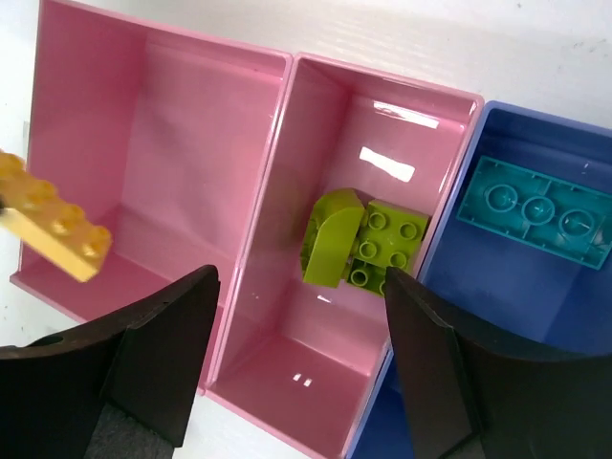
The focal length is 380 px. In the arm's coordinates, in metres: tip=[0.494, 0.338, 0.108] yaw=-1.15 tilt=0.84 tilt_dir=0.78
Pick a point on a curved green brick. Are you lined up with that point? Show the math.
Curved green brick: pixel (338, 210)
Where the gripper would land if lowered straight down: (337, 255)
Gap right in the picture ≈ 0.001 m
Gap up in the picture ≈ 0.022 m
Picture right, in the arm's axes = (cos(yaw), sin(yaw)) = (cos(-1.15), sin(-1.15)) = (0.408, -0.913)
Picture up, in the arm's axes = (-sin(yaw), cos(yaw)) = (0.913, 0.408)
Move = gap right × picture right + gap up × picture up = 0.001 × (0.408, -0.913) + 0.022 × (0.913, 0.408) = (0.020, 0.008) m
New position = tip + move = (0.494, 0.338) + (0.020, 0.008) = (0.514, 0.346) m
Distance to move = √(0.020² + 0.008²) = 0.022 m
Lined up (within 0.02 m)? 0.022 ≥ 0.02, so no
